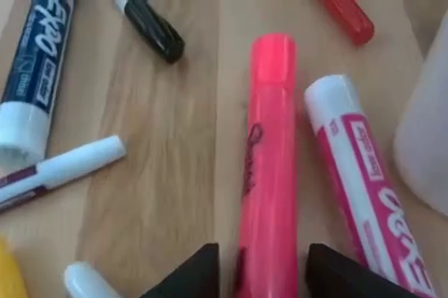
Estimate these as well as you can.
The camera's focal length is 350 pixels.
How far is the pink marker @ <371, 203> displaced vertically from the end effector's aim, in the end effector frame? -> up 0.019 meters
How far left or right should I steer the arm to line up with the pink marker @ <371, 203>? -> right 0.029 meters
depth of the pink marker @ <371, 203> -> ~0.099 meters
